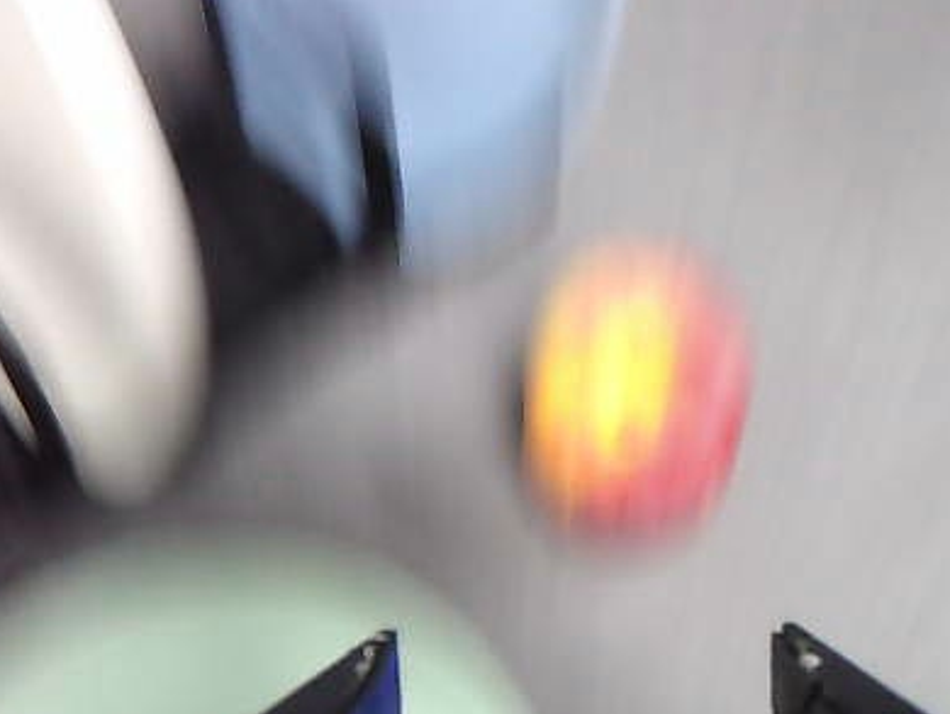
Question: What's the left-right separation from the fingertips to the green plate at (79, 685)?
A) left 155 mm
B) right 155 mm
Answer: A

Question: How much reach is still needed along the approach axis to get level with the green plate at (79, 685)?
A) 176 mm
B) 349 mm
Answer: A

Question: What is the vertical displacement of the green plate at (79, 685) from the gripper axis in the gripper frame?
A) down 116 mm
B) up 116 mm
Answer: A

